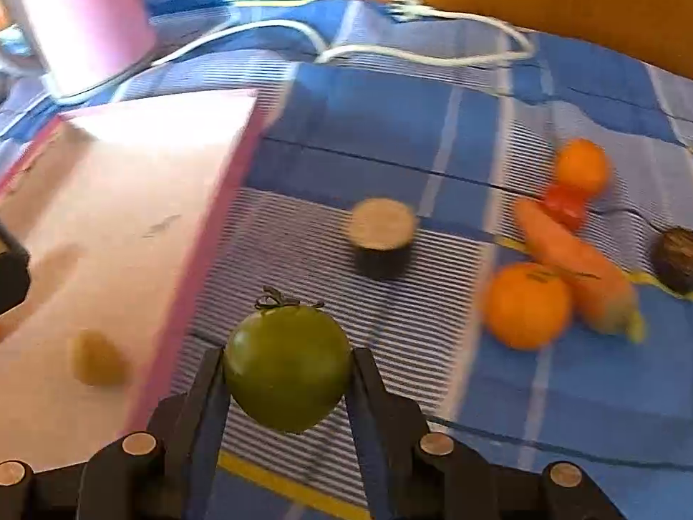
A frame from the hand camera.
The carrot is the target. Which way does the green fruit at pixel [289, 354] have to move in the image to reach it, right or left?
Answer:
right
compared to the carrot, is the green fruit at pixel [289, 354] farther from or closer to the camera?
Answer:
closer
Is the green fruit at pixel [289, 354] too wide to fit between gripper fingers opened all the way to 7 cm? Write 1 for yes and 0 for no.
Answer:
0
